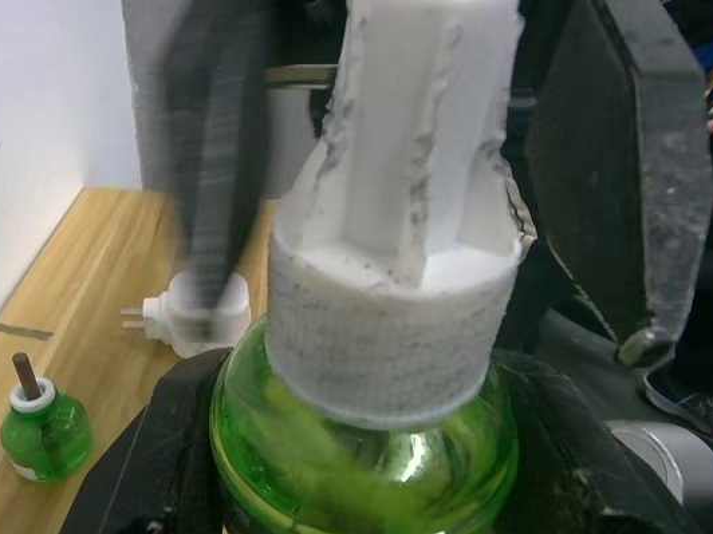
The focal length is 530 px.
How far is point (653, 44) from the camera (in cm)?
6.5
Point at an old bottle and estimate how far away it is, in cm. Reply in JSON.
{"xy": [43, 431], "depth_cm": 26.8}
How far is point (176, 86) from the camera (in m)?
0.07
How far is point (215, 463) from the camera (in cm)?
7.2
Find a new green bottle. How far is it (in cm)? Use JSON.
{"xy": [363, 497], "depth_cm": 6.1}
